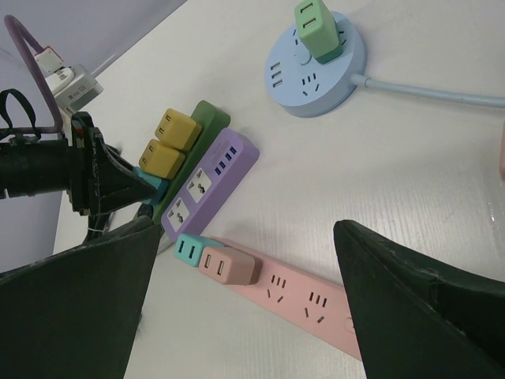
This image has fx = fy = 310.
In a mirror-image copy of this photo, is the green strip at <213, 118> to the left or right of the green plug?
right

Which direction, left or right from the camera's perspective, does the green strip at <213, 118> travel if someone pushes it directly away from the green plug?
left

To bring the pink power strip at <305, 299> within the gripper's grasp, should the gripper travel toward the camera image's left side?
no

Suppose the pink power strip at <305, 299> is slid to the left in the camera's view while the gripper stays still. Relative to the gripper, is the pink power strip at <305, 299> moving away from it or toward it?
toward it

